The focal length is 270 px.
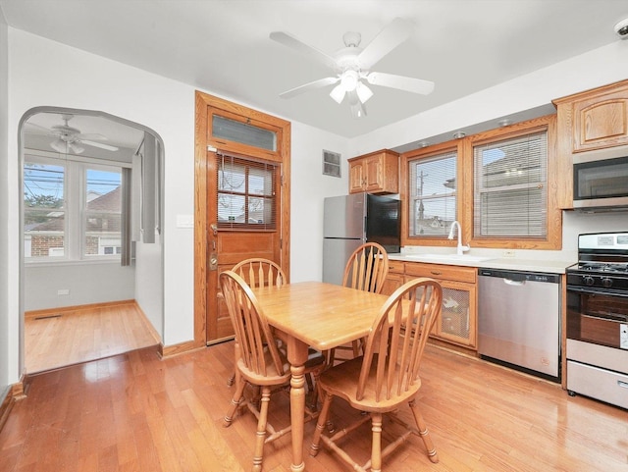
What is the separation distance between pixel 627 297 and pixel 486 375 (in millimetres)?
1082

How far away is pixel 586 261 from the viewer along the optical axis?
215 cm

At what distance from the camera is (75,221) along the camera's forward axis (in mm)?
4164

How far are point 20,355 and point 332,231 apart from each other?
309 centimetres

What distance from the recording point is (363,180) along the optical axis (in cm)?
394

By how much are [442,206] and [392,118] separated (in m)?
1.30

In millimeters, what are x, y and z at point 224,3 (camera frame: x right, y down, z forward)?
(-578, -1498, 1750)

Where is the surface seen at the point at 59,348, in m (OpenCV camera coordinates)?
(-2.56, 1.13, 2.73)

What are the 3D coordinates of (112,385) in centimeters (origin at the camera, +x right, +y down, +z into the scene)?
(-155, 115, 209)

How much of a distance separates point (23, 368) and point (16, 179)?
1.39 meters

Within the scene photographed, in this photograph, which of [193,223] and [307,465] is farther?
[193,223]

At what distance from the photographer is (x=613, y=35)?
6.61ft

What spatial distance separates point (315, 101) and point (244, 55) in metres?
0.98

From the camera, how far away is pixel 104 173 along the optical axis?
4.42 meters

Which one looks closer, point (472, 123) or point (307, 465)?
point (307, 465)

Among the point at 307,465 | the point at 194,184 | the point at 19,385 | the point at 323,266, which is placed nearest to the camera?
the point at 307,465

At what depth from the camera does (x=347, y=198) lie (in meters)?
3.52

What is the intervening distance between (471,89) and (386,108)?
87 cm

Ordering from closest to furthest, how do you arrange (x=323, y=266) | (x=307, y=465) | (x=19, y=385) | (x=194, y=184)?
(x=307, y=465), (x=19, y=385), (x=194, y=184), (x=323, y=266)

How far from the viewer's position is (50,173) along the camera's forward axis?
13.2ft

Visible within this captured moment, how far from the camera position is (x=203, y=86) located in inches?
108

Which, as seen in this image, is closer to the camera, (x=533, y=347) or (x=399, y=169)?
(x=533, y=347)

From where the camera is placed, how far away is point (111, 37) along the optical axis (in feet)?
6.73
